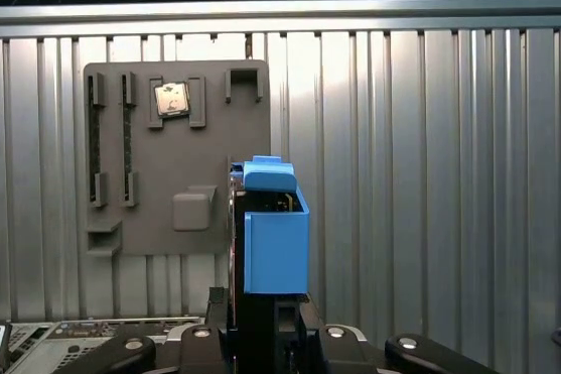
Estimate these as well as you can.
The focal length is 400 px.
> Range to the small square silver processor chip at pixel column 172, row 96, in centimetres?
43.4 centimetres.
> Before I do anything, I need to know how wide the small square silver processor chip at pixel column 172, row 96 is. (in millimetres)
35 millimetres.
